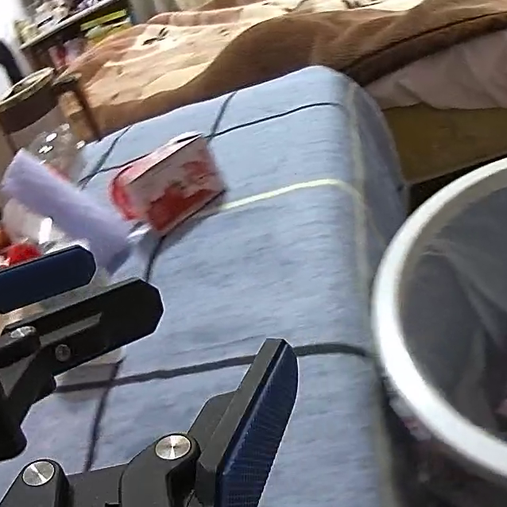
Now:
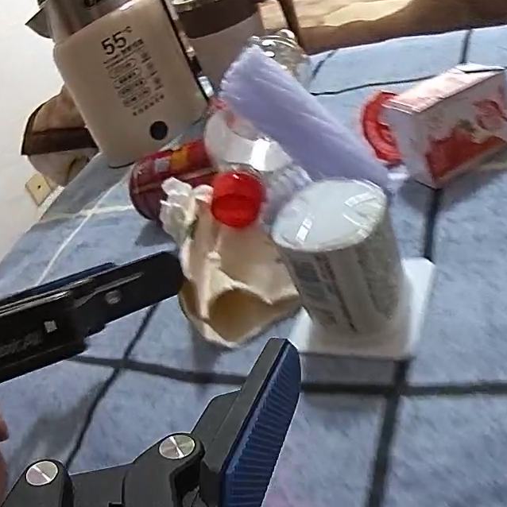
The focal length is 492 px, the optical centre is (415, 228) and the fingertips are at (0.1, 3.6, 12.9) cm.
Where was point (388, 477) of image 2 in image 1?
[98, 439]
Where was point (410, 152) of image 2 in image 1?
[142, 211]
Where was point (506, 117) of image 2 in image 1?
[210, 171]
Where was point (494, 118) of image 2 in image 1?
[200, 174]
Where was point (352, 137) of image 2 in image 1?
[98, 207]
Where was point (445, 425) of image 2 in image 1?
[131, 401]
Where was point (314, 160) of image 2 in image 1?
[72, 228]
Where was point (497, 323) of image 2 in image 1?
[173, 330]
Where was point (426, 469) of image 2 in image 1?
[118, 430]
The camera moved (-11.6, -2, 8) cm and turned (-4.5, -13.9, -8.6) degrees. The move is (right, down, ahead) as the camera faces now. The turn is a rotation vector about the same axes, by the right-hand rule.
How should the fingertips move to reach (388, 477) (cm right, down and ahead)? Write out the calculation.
Match in image 1: (98, 439)
Lens distortion: too large to triangulate
Depth ≈ 16.2 cm
Right of the camera ≈ -1.0 cm
Down from the camera ≈ 9.1 cm
From the fingertips = (right, down, depth) − fingertips = (-1.0, 9.1, 16.2) − (0.1, 3.6, 12.9) = (-1.1, 5.5, 3.3) cm
Between the fingers? no
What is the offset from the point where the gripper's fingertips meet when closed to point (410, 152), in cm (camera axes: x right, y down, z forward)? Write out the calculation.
Match in image 1: (142, 211)
Lens distortion: too large to triangulate
Depth ≈ 28.8 cm
Right of the camera = (x − centre x) × depth / focal length = (410 − 415) × 28.8 / 492 = -0.3 cm
Down from the camera = (y − centre y) × depth / focal length = (152 − 228) × 28.8 / 492 = -4.4 cm
From the fingertips = (right, down, depth) − fingertips = (-0.3, -4.4, 28.8) − (0.1, 3.6, 12.9) = (-0.4, -8.0, 15.9) cm
Between the fingers? no
